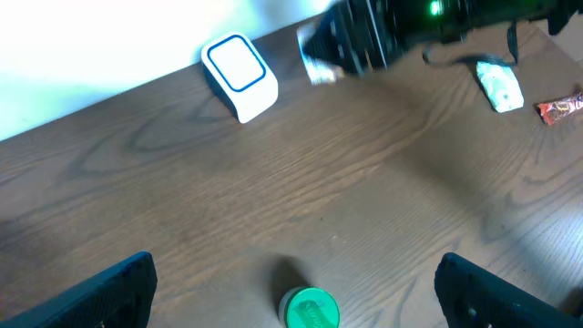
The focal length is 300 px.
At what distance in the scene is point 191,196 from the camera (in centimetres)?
46.6

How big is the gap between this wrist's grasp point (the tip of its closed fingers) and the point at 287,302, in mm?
315

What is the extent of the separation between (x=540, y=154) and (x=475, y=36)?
1.046ft

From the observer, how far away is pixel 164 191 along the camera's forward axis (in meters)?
0.46

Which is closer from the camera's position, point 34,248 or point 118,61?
point 34,248

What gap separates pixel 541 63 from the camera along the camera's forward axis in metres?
0.73

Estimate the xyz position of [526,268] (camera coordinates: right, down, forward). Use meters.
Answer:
(0.411, 0.183, 0.516)

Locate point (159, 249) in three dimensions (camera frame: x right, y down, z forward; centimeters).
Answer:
(-19.6, 12.4, 43.0)

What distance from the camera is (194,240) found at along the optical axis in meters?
0.44

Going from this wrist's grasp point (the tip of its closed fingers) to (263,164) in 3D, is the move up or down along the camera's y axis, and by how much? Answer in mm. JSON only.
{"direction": "up", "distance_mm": 33}

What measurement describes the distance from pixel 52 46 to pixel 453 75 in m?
0.73

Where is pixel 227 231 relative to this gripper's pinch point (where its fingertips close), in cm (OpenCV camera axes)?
(-10.1, 7.0, 36.0)

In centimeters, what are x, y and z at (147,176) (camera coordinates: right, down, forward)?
(-23.1, 1.9, 46.6)

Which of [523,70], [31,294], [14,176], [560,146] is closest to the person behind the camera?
[31,294]

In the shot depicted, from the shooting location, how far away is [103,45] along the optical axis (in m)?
0.42

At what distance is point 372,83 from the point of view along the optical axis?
2.003ft

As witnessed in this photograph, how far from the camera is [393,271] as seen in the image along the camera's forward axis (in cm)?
47.5

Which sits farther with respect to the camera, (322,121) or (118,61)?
(322,121)

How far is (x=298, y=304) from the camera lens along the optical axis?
35.7cm

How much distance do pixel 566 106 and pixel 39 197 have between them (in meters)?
1.05

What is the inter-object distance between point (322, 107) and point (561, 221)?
50.9cm

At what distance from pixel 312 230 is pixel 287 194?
0.233 feet

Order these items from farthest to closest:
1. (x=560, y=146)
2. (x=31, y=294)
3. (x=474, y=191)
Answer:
(x=560, y=146) → (x=474, y=191) → (x=31, y=294)

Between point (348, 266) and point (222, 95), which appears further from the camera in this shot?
point (222, 95)

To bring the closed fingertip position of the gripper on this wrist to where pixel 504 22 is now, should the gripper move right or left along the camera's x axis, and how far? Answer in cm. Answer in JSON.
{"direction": "right", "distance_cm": 14.5}

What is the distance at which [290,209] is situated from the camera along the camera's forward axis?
48.4 centimetres

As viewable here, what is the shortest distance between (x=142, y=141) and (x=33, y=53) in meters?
0.17
